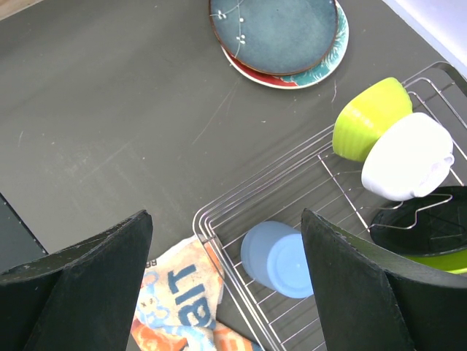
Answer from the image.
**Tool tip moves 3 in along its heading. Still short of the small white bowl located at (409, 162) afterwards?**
yes

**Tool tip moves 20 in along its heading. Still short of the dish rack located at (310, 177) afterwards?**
no

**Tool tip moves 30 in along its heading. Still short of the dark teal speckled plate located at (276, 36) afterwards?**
no

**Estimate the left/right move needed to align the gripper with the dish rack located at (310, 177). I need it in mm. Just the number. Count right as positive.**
+125

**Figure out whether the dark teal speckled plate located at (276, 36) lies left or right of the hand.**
right

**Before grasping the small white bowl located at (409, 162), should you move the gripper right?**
yes

